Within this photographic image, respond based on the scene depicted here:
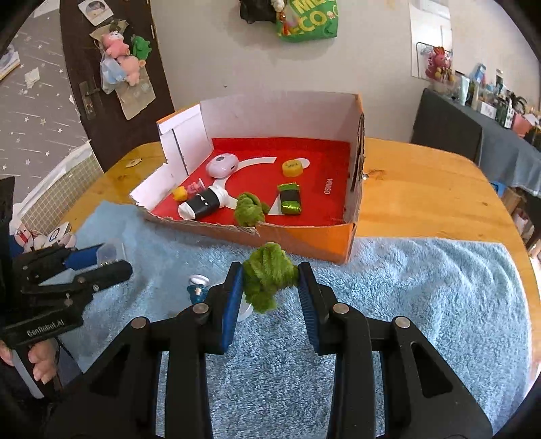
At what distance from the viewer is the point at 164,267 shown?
0.206 metres

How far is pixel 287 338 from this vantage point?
138 millimetres

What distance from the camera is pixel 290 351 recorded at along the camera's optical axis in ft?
0.429

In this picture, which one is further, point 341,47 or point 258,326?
point 341,47

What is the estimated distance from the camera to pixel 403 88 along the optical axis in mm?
728

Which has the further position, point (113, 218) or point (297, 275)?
point (113, 218)

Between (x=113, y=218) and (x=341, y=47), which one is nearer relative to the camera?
(x=113, y=218)

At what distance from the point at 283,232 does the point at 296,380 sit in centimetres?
11.5

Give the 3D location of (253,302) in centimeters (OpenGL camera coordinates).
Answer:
(-0.9, -4.8, -11.3)

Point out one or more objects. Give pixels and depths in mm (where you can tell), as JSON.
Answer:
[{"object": "cardboard box", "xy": [326, 187], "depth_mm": 243}, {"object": "green bag", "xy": [307, 20]}]

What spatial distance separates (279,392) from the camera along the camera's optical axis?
11.0 centimetres

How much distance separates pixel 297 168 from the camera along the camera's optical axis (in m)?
0.271

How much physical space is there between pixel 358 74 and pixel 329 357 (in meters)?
1.132

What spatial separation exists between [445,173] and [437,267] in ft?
0.657

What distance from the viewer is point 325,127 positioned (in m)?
0.282

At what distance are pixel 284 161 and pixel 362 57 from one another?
91.4 centimetres

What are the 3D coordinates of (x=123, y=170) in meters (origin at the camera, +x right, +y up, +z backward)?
(-0.369, 0.123, -0.427)

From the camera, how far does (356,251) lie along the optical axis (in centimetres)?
17.9
